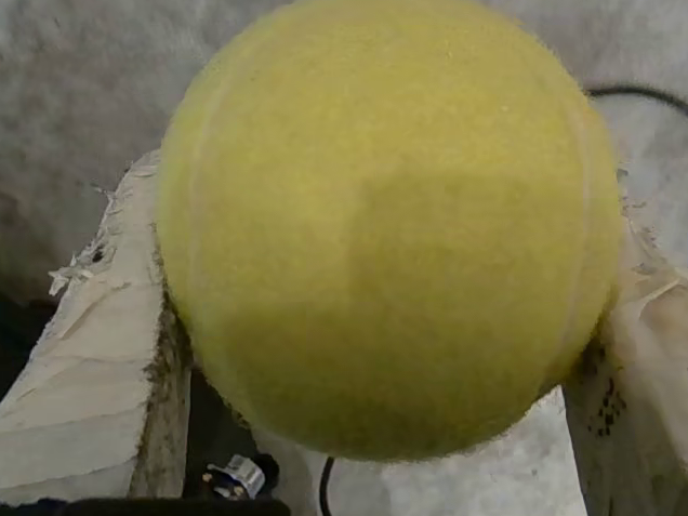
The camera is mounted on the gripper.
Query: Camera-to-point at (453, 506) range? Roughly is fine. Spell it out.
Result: Sixty-five centimetres
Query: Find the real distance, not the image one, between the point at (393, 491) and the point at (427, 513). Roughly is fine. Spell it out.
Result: Four centimetres
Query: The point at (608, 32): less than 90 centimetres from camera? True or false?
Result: True
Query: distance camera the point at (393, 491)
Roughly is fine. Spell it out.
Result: Sixty-four centimetres
